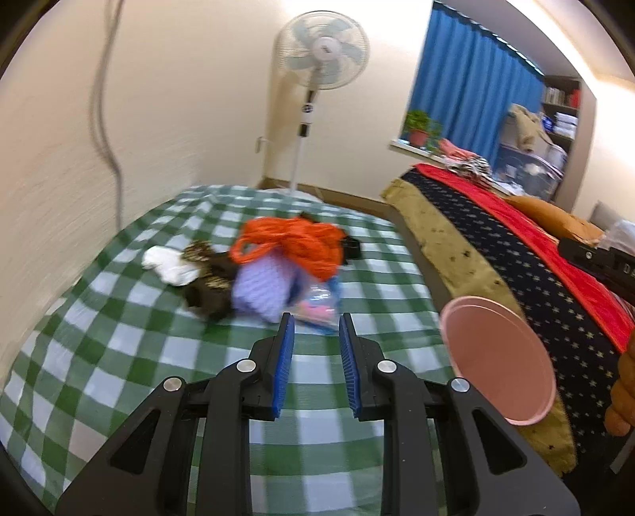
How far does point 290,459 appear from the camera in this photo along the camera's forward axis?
132mm

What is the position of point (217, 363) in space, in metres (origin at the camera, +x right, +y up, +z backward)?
(-0.087, -0.091, -0.187)

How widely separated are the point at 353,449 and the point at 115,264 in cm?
32.1

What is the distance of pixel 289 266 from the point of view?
0.283 m

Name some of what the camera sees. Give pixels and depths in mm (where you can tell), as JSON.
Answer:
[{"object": "clear plastic bag", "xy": [320, 308]}, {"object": "orange net bag", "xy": [296, 244]}, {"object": "green checked table", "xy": [119, 357], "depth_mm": 151}]

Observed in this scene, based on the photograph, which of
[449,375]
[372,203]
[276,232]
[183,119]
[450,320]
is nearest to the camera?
[449,375]

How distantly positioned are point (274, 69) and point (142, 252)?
1.177m

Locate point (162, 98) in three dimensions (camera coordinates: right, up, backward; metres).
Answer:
(-0.265, 0.276, -0.287)

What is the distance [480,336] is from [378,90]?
4.703 ft

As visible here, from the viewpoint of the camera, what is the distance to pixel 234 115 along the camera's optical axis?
0.677m

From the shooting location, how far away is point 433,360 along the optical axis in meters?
0.228

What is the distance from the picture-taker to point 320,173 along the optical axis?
1.504 m

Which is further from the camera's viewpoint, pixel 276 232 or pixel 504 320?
pixel 504 320

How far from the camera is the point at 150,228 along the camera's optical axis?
1.039ft

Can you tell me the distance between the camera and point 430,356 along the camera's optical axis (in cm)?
23.3

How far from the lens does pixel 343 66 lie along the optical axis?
2.988ft

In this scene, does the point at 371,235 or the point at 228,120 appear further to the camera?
the point at 228,120

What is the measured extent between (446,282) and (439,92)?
2.037 m
